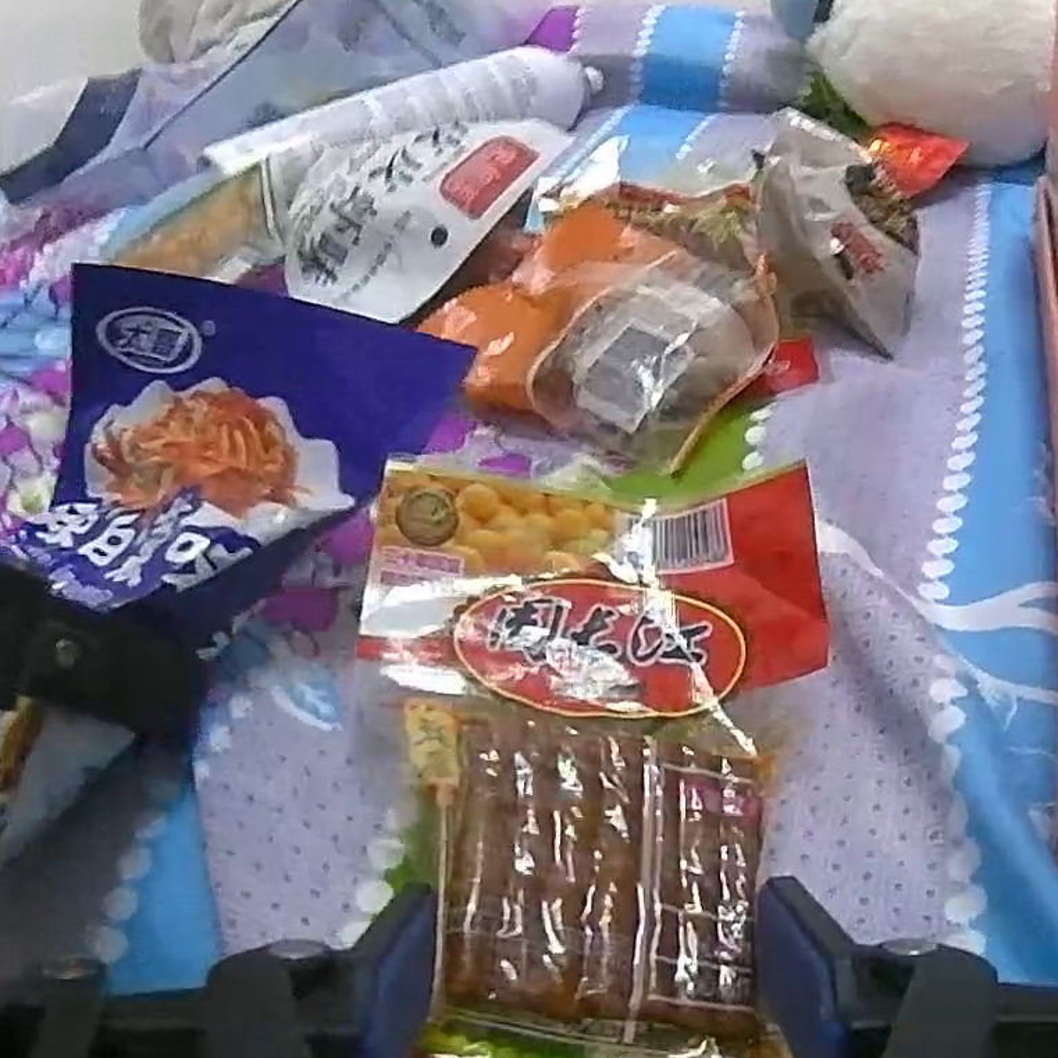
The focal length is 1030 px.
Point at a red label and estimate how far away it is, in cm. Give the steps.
Location: (565, 643)
Edge pixels: (453, 647), (745, 647)
Size in pixels = 745 - 453 = 292 px
Physical size ≈ 5.0 cm
Depth = focal length × physical size / size in pixels = 1030 × 5.0 / 292 = 17.6 cm
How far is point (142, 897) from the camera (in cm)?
19.8
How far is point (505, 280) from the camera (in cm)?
33.8
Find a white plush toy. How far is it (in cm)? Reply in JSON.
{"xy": [928, 34], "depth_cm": 40.2}
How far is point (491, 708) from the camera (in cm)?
16.7
